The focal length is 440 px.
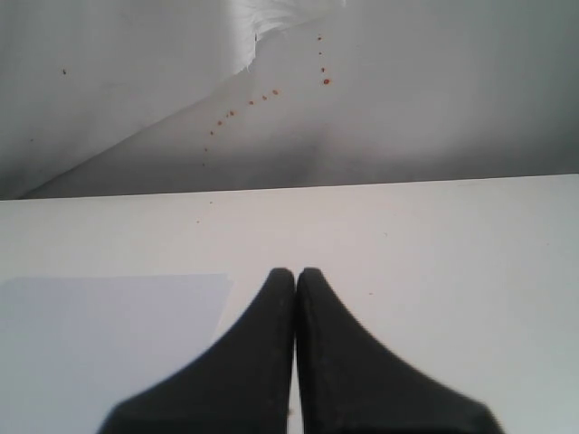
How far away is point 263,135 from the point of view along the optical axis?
27.95 inches

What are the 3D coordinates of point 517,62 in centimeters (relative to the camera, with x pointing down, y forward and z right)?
(-17.9, 59.2, 30.1)

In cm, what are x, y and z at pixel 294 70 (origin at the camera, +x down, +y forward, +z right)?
(-18.3, 63.9, 0.9)

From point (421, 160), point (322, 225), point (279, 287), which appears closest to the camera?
point (279, 287)

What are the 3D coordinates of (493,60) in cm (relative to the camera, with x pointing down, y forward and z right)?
(-18.3, 59.4, 27.1)

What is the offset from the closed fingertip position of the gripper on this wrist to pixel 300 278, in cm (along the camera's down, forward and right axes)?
(-1.4, -1.1, 0.1)

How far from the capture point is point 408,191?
2.071 feet

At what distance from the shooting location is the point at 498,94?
62.1cm

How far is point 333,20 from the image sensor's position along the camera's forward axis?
1.934 feet

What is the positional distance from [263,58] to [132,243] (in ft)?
1.04

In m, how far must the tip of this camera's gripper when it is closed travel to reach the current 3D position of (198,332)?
0.37

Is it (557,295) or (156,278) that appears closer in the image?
(557,295)

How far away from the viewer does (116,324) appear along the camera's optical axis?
486mm

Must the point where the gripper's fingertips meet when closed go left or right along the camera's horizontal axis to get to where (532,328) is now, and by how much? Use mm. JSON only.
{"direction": "right", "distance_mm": 222}

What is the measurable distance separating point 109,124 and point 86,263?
255 millimetres

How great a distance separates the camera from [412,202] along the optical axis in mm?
606

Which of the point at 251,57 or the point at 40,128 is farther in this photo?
the point at 40,128

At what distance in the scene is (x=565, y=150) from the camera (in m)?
0.66

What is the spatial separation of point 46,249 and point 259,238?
0.990 ft

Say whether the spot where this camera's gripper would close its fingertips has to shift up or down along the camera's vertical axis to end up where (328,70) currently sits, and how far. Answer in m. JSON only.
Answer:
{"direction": "up", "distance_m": 0.216}

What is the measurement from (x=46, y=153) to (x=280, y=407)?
85.1 cm

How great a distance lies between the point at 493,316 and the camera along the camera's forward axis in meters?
0.43

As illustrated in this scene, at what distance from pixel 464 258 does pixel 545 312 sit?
0.10m

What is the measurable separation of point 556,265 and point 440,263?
11.6 centimetres

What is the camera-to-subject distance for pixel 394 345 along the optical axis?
41.6cm

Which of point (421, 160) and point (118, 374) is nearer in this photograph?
point (118, 374)

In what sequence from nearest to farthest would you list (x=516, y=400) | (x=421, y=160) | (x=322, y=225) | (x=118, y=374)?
(x=516, y=400), (x=118, y=374), (x=322, y=225), (x=421, y=160)
